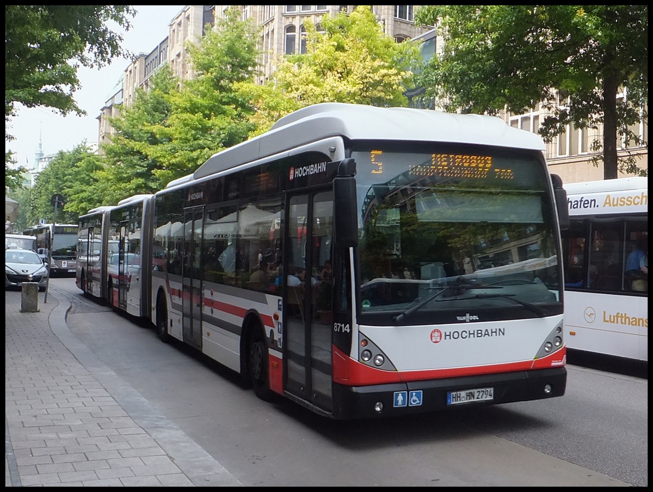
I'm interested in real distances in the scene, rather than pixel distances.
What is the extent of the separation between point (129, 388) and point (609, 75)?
12.3 m

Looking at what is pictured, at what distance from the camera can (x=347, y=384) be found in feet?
21.4

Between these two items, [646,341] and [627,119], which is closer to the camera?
[646,341]

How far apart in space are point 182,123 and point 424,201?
94.3ft

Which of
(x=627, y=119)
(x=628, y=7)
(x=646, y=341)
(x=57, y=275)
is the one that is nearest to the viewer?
(x=646, y=341)

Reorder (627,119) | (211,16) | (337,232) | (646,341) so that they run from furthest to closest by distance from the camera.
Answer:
(211,16) > (627,119) > (646,341) > (337,232)

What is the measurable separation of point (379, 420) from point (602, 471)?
238cm

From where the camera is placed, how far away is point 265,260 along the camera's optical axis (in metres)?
8.46

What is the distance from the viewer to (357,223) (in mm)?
6438

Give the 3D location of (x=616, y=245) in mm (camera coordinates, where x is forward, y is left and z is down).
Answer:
(11062, -4173, -12)

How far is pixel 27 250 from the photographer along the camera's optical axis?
3142 cm

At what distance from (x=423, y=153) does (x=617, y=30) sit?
399 inches

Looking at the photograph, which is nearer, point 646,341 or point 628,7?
point 646,341

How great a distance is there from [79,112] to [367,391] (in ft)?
64.5

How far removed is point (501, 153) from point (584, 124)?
13.1 metres

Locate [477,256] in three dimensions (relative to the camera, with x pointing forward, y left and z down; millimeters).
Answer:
(6840, -1345, 94)

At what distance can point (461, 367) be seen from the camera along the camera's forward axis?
683cm

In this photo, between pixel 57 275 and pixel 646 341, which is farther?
pixel 57 275

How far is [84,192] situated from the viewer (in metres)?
56.8

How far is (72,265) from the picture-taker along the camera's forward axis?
4300 cm

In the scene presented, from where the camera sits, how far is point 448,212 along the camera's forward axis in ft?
22.4

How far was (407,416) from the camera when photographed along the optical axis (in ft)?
26.2

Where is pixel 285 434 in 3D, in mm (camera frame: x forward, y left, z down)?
(7312, 386, 1795)
